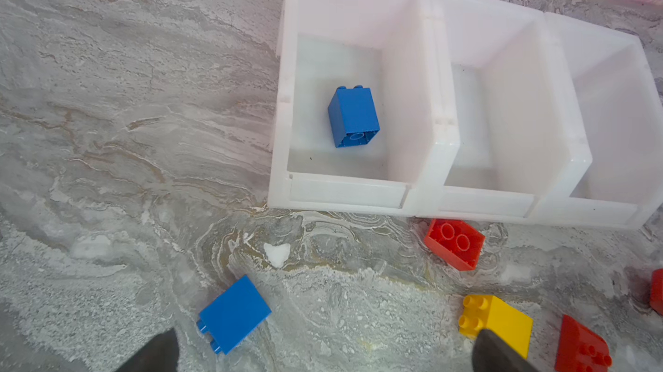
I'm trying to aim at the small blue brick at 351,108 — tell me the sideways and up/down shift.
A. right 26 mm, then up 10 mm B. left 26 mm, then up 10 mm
A

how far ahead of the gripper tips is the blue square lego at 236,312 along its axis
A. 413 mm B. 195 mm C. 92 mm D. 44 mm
C

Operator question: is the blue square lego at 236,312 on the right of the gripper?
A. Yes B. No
B

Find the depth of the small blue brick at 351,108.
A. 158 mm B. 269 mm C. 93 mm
B

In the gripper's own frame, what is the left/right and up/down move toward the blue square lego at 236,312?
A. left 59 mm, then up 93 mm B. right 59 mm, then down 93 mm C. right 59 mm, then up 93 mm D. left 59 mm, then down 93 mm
D

